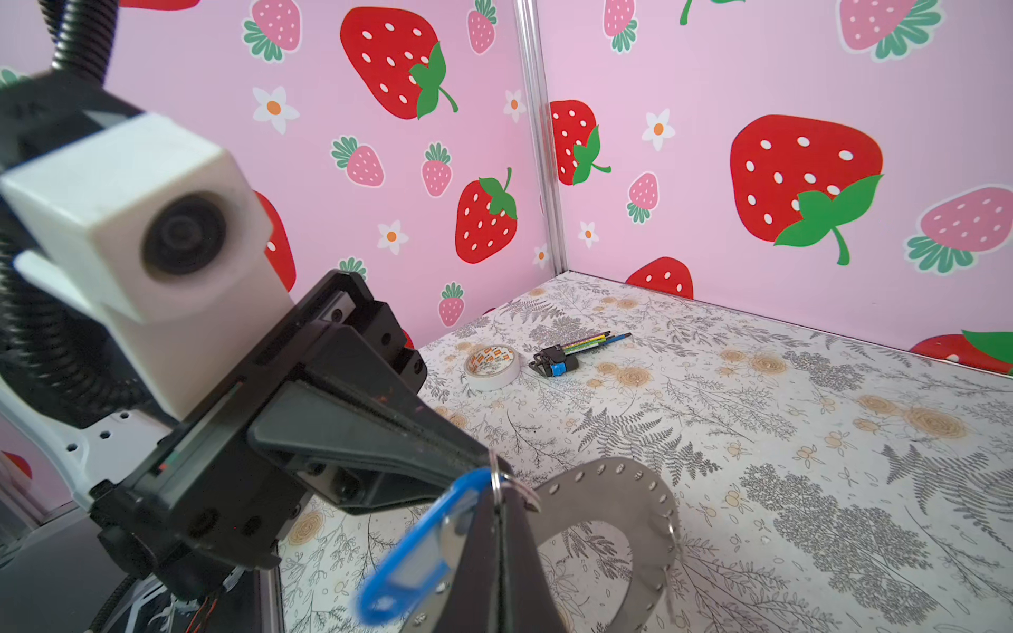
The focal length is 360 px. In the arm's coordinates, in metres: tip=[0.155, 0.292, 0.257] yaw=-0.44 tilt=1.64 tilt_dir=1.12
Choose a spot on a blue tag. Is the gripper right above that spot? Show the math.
Blue tag: at (460, 491)
Spot straight below the gripper: below the image
Offset right in the image ≈ -0.010 m
Offset up in the image ≈ 0.006 m
Image right, in the arm's axes = (cos(yaw), sin(yaw)) = (cos(-0.44), sin(-0.44)) = (0.905, -0.426)
Image up, in the arm's axes = (-sin(yaw), cos(yaw)) = (0.426, 0.905)
Move = offset right × image right + offset up × image up = -0.010 × (0.905, -0.426) + 0.006 × (0.426, 0.905) = (-0.006, 0.010) m
Target = tip + move = (0.155, 0.292) + (-0.006, 0.010) = (0.149, 0.302) m
Distance to move = √((-0.006)² + 0.010²) = 0.012 m
Lined up (within 0.02 m)? 0.012 < 0.02, so yes
